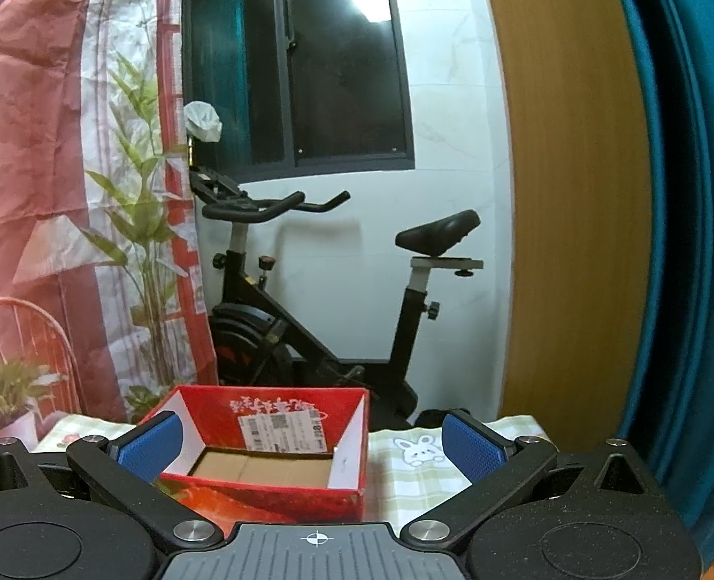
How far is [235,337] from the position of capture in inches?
51.38

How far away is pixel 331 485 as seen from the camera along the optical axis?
1.636ft

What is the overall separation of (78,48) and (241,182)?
99.6 cm

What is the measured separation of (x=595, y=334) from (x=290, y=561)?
830 millimetres

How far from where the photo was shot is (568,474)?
0.244 ft

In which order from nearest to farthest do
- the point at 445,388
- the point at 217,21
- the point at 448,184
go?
the point at 448,184 → the point at 445,388 → the point at 217,21

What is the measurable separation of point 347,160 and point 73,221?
1.048m

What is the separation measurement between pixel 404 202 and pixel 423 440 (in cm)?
92.8

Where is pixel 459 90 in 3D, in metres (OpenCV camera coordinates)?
(0.370, -0.699, 1.246)

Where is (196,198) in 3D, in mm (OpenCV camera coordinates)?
(-549, -328, 1288)

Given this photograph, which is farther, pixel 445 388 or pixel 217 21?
pixel 217 21

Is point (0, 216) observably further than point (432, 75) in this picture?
No

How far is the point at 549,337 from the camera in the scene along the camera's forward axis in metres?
0.743

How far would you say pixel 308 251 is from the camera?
59.54 inches

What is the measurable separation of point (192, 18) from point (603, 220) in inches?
81.69

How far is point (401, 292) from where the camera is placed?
1451 millimetres

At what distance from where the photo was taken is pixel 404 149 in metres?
1.469

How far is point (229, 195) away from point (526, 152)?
0.956 meters

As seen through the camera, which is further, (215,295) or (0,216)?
(215,295)

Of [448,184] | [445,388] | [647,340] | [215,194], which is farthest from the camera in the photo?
[445,388]

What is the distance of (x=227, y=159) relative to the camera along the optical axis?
67.30 inches

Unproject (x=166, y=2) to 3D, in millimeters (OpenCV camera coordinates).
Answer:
(-562, -933, 917)

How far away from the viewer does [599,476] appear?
0.066 metres
